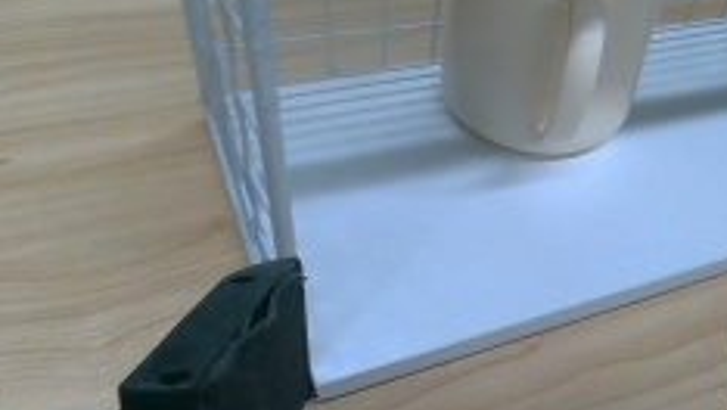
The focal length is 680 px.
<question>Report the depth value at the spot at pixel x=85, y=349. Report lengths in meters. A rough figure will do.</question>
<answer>0.23 metres.</answer>
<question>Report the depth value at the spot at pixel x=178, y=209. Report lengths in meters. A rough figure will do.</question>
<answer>0.28 metres.</answer>
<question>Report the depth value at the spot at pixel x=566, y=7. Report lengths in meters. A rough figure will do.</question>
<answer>0.23 metres.</answer>
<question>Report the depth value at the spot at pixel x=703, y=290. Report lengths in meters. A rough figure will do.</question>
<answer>0.25 metres.</answer>
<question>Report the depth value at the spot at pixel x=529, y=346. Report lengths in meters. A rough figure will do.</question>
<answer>0.23 metres.</answer>
